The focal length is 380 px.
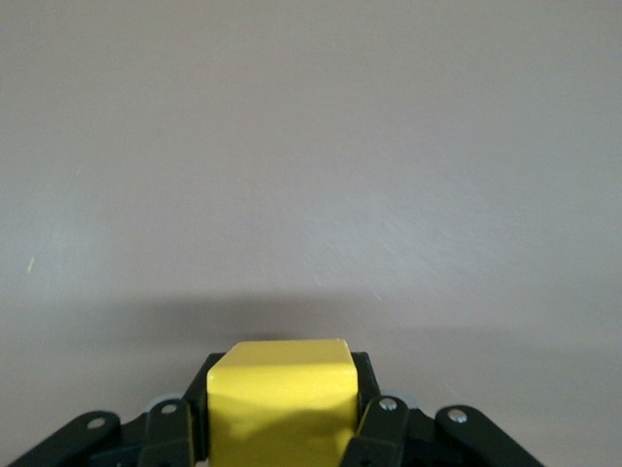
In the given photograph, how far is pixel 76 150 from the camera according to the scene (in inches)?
10.96

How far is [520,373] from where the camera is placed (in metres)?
0.25

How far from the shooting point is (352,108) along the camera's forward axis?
27.3cm

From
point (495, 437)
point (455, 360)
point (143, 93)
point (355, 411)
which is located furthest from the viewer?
point (143, 93)

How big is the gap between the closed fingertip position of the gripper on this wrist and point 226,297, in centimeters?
11.2

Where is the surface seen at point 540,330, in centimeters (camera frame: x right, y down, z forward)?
(15.4, 6.5, 25.3)

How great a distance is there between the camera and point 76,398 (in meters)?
0.26

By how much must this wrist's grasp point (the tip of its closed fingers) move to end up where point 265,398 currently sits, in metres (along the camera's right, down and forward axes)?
(-0.005, -0.007, -0.043)

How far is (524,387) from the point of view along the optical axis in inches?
9.83

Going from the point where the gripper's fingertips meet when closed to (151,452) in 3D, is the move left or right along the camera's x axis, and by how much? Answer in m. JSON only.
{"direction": "left", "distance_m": 0.028}

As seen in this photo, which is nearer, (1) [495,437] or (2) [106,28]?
(1) [495,437]

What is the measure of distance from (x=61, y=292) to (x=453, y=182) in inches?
11.46

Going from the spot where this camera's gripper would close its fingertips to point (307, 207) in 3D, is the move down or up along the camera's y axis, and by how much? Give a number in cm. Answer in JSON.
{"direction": "up", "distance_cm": 7.9}

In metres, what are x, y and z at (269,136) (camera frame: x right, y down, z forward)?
(-0.032, -0.071, 0.273)

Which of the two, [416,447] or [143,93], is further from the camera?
[143,93]

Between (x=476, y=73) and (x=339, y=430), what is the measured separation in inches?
10.22

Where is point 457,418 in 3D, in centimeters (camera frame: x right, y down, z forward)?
(4.1, 5.2, 10.6)

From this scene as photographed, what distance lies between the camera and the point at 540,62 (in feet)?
0.89

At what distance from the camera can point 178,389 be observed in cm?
25.9

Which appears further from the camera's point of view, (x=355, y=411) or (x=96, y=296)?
(x=96, y=296)

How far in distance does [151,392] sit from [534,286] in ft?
0.90

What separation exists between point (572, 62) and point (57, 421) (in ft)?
1.46

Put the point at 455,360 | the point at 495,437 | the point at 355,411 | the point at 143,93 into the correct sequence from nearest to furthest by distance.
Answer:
the point at 495,437 < the point at 355,411 < the point at 455,360 < the point at 143,93

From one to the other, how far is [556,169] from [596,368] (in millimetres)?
137

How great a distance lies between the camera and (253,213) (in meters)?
0.27

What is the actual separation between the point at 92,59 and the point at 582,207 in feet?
1.23

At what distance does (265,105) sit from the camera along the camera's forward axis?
0.28 meters
